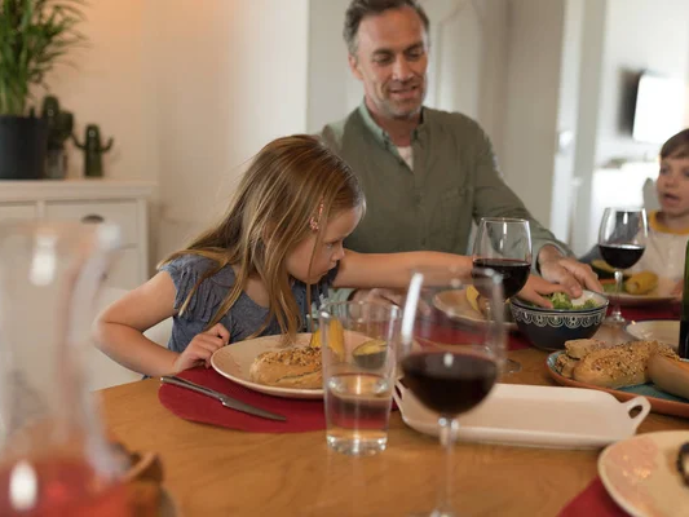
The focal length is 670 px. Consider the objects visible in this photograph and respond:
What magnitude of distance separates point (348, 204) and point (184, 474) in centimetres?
76

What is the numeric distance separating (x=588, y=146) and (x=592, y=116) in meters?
0.18

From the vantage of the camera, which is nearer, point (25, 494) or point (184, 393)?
point (25, 494)

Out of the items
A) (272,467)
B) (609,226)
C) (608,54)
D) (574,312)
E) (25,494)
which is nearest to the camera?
(25,494)

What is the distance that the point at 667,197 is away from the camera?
239 centimetres

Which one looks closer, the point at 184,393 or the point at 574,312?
the point at 184,393

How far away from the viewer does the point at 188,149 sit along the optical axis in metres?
3.30

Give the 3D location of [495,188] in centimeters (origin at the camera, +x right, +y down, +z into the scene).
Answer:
(51, -24, 226)

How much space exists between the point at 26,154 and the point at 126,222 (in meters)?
0.49

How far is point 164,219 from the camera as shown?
352 centimetres

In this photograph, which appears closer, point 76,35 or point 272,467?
point 272,467

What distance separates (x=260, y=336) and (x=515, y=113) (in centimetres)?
293

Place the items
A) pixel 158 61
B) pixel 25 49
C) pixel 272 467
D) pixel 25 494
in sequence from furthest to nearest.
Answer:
pixel 158 61, pixel 25 49, pixel 272 467, pixel 25 494

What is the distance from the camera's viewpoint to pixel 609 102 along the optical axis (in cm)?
417

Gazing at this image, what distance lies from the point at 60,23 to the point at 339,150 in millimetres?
1518

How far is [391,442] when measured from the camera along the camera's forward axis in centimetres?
77

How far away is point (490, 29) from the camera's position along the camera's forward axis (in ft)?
11.9

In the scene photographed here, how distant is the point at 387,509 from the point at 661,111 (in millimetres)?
4686

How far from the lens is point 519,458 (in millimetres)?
740

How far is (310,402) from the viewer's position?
2.92 ft

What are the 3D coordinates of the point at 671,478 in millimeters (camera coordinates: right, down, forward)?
(330, 222, 676)

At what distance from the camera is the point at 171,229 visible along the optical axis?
3474 mm

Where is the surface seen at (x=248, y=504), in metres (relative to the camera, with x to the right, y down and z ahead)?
(-0.09, 0.23, 0.62)
